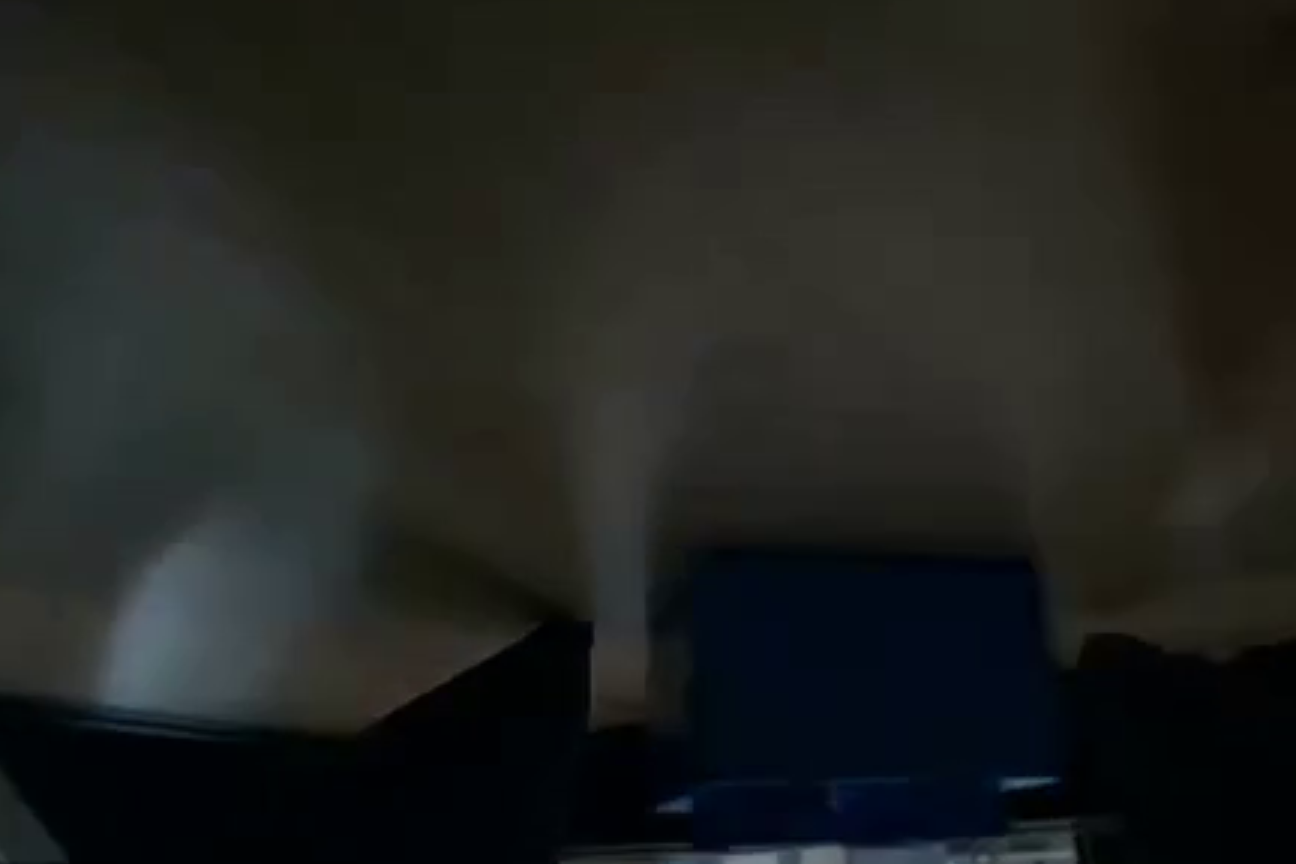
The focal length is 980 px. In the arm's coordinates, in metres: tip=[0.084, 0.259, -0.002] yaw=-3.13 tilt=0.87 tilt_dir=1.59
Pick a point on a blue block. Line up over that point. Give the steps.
Blue block: pixel (862, 685)
Spot straight below the gripper: (846, 661)
Error right in the picture ≈ -0.001 m
Error up in the picture ≈ 0.022 m (as if seen from straight overhead; perspective puts the point's pixel below the landing spot)
Picture right, in the arm's axes = (cos(yaw), sin(yaw)) = (cos(-3.13), sin(-3.13)) = (-1.000, -0.012)
Picture up, in the arm's axes = (-sin(yaw), cos(yaw)) = (0.012, -1.000)
Move = error right · picture right + error up · picture up = -0.001 · (-1.000, -0.012) + 0.022 · (0.012, -1.000) = (0.001, -0.022) m
Target = tip + move = (0.084, 0.259) + (0.001, -0.022) = (0.085, 0.237) m
Length of the move = √(0.001² + (-0.022)²) = 0.022 m
Lined up already (within 0.02 m)? 0.022 ≥ 0.02, so no
